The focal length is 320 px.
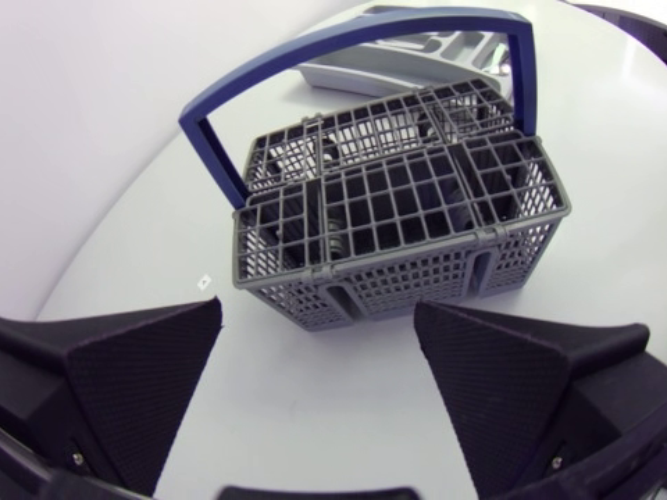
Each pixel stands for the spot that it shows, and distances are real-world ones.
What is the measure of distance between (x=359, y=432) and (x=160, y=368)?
0.214 meters

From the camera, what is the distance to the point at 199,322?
9.2cm

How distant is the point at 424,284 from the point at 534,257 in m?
0.087

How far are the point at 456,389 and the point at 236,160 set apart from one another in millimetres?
460

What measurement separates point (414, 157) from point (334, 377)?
19.3 centimetres

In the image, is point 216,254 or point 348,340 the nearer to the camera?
point 348,340

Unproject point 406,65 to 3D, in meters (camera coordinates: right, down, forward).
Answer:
(0.116, -0.280, 0.416)

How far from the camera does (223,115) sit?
1.821 feet

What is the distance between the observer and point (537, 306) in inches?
9.23

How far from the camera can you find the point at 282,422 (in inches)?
9.98

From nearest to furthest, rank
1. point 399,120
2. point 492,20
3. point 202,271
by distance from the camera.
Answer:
point 492,20 < point 399,120 < point 202,271

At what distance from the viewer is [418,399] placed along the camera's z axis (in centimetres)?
23.3

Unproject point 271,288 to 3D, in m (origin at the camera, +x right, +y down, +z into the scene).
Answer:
(-0.041, 0.026, 0.205)

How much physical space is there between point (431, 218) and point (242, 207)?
0.432 ft

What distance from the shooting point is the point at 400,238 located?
0.578ft

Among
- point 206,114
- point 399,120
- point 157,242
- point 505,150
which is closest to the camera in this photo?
point 206,114

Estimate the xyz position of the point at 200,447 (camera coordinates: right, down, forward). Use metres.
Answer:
(-0.132, 0.207, 0.257)

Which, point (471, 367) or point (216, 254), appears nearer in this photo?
point (471, 367)

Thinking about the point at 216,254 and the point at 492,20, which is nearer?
the point at 492,20

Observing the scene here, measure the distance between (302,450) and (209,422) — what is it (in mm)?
104

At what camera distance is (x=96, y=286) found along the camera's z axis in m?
0.431

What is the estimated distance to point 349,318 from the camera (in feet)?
0.873

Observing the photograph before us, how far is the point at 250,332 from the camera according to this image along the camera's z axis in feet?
1.014
